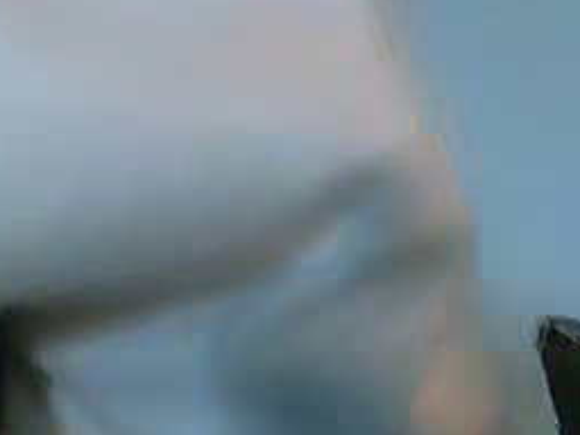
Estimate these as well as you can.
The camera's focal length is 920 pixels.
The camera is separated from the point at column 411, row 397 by 0.10 meters.
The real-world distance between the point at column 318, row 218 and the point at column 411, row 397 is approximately 0.03 meters.
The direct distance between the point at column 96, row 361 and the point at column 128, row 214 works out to 0.02 meters.
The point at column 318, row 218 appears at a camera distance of 0.09 meters.
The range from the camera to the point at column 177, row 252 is 0.08 meters.
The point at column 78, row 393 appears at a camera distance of 0.09 meters.
